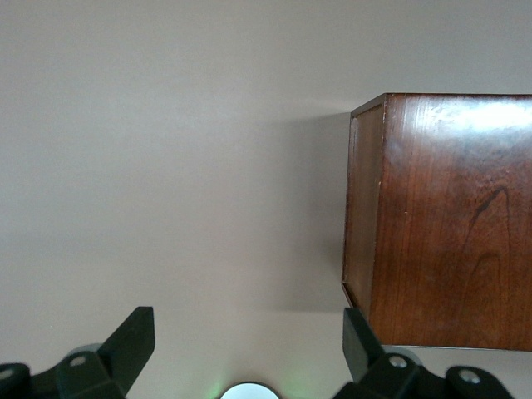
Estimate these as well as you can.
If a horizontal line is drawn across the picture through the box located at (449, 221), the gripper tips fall below it.
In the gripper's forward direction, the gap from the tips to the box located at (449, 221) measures 10.2 inches.
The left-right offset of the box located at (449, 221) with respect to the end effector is 9.7 inches to the right.
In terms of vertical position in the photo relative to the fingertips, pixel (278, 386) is further down.
